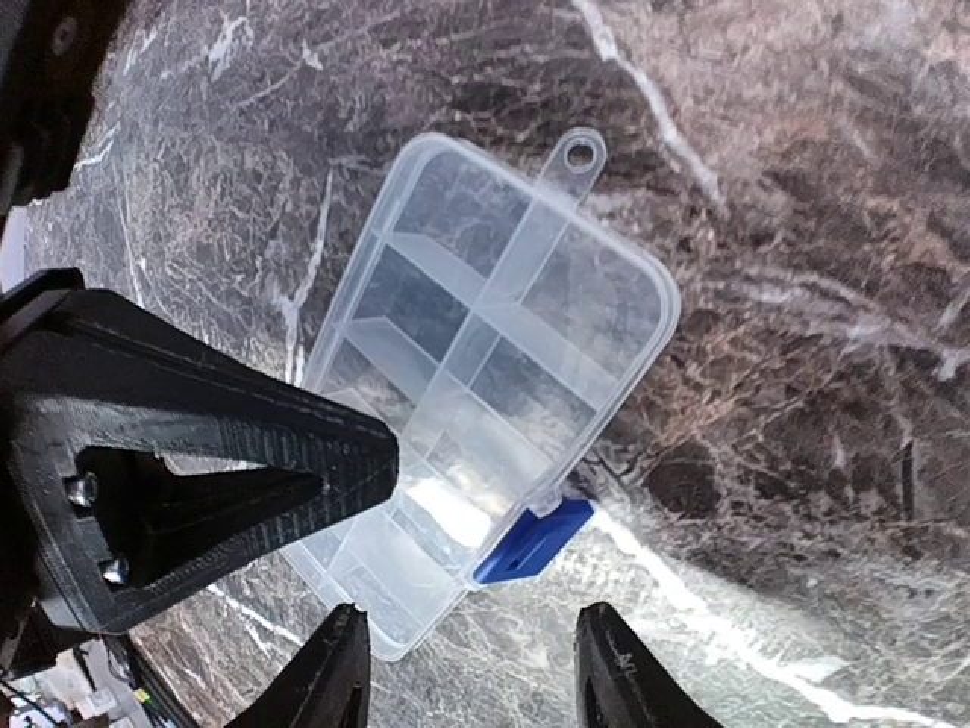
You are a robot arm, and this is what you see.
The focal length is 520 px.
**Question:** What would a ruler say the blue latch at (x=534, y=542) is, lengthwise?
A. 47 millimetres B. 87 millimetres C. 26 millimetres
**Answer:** C

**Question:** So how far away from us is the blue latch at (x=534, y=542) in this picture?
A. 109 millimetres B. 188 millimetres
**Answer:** A

